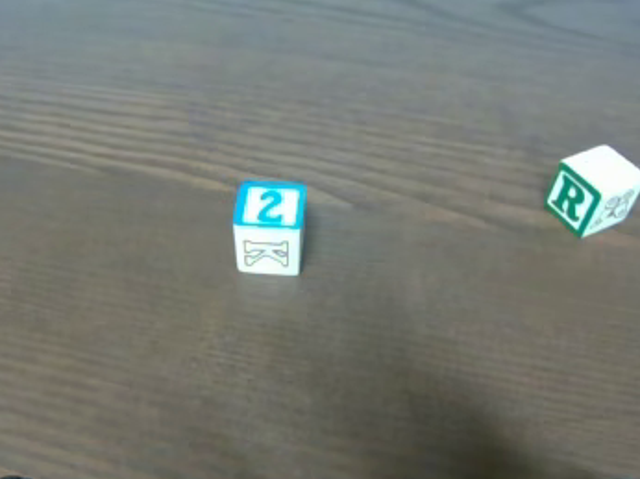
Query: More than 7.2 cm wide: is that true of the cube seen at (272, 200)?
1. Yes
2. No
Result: 2. No
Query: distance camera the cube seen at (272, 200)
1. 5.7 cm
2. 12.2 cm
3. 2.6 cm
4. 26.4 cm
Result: 4. 26.4 cm
